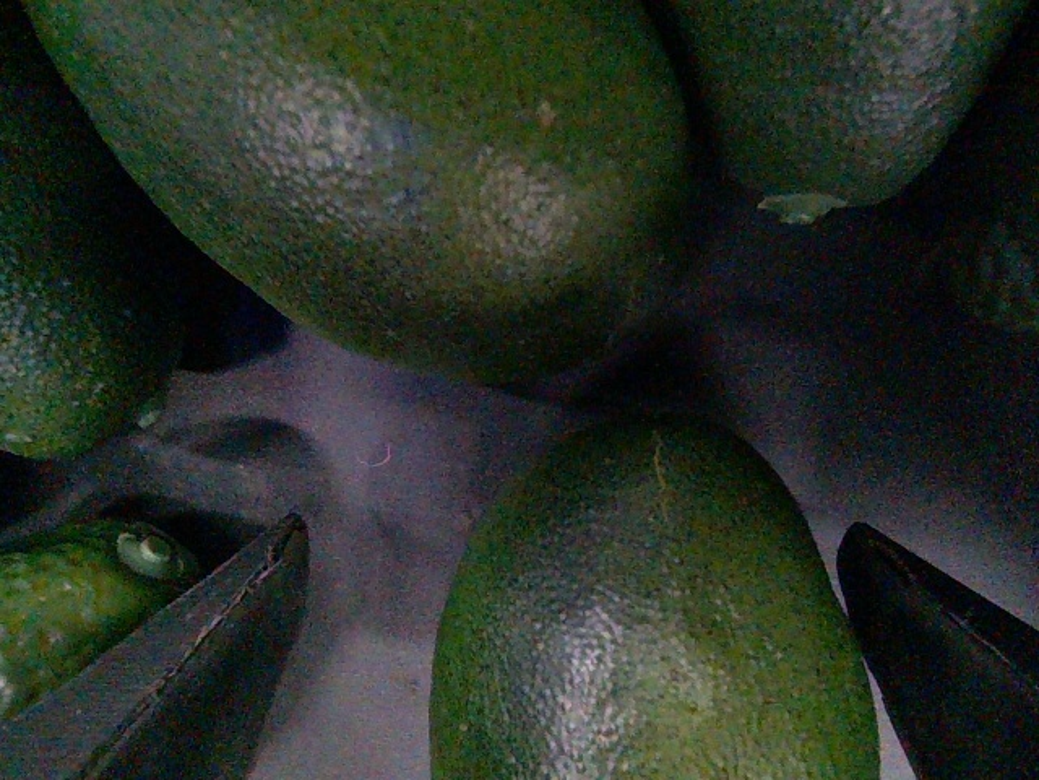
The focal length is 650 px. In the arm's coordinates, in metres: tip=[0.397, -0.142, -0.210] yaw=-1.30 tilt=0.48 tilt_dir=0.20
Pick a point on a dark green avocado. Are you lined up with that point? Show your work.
Dark green avocado: at (650, 618)
Spot straight below the gripper: (570, 542)
Gap right in the image ~ 0.003 m
Gap up in the image ~ 0.001 m
Image right, in the arm's axes = (cos(yaw), sin(yaw)) = (cos(-1.30), sin(-1.30)) = (0.267, -0.964)
Image up, in the arm's axes = (-sin(yaw), cos(yaw)) = (0.964, 0.267)
Move = gap right * image right + gap up * image up = 0.003 * (0.267, -0.964) + 0.001 * (0.964, 0.267) = (0.002, -0.003) m
New position = tip + move = (0.397, -0.142) + (0.002, -0.003) = (0.399, -0.145) m
Length of the move = sqrt(0.002**2 + (-0.003)**2) = 0.004 m
Lined up (within 0.02 m)? 0.004 < 0.02, so yes
